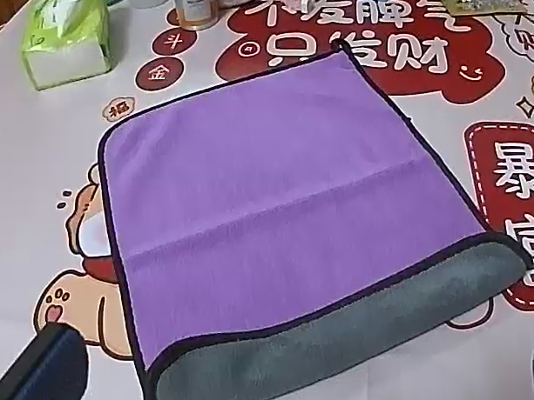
Left/right direction to push the purple towel seen at (290, 233) to the green tissue pack: left.
Vertical direction of the green tissue pack from the purple towel seen at (290, 233) in the frame: up
